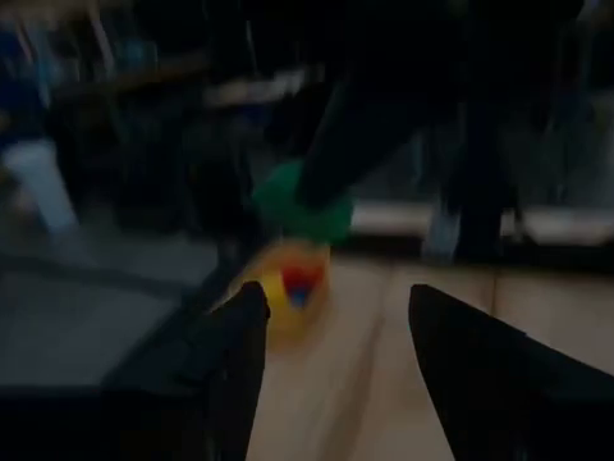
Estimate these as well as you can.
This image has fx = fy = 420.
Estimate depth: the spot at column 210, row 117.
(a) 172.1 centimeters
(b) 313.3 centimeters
b
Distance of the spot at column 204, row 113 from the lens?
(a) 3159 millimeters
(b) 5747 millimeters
a
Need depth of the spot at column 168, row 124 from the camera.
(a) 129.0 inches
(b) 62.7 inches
a
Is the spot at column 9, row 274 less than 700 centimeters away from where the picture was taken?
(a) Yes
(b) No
a
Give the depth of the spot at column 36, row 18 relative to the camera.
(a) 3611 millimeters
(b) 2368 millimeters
a
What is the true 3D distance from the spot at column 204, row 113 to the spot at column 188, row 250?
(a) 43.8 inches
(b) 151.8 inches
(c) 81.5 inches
a
